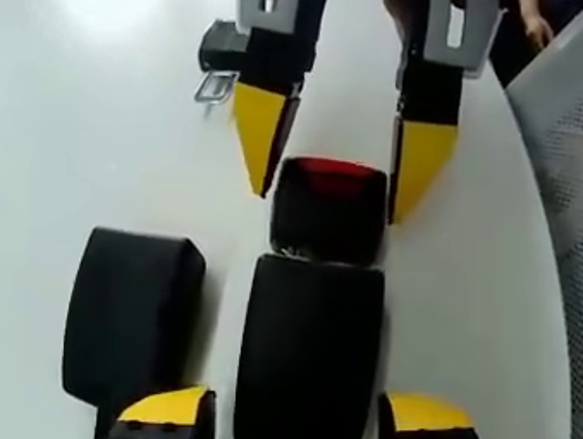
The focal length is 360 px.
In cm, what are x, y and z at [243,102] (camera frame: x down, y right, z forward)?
(-4.5, -1.8, 13.3)

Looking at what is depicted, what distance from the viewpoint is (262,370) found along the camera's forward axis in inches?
4.53

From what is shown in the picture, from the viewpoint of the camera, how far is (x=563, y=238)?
0.186 m

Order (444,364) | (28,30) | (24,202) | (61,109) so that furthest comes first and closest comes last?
1. (28,30)
2. (61,109)
3. (24,202)
4. (444,364)

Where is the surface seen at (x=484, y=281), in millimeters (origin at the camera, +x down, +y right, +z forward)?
(31, 95, 160)

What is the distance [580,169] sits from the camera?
0.184 meters

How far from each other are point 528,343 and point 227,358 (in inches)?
5.60

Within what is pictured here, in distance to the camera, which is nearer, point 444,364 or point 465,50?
point 465,50

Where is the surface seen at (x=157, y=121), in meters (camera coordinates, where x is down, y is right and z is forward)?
(-0.060, -0.083, 0.208)

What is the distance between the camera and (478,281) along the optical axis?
16.0 centimetres

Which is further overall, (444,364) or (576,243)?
(576,243)

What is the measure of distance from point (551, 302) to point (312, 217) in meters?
0.137

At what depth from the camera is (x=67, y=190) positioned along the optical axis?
18.2 cm

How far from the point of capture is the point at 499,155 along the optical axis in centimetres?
20.1

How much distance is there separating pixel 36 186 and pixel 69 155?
1.14 inches

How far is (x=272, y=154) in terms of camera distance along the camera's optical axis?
14.5 centimetres

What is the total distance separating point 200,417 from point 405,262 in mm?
116

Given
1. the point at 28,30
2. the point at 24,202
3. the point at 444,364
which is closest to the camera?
the point at 444,364

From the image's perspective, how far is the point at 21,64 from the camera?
0.841ft

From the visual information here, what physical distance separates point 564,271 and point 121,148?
28.3cm

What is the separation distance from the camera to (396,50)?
25.2 cm

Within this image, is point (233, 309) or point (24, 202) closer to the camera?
point (233, 309)

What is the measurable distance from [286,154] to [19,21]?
42.9 cm
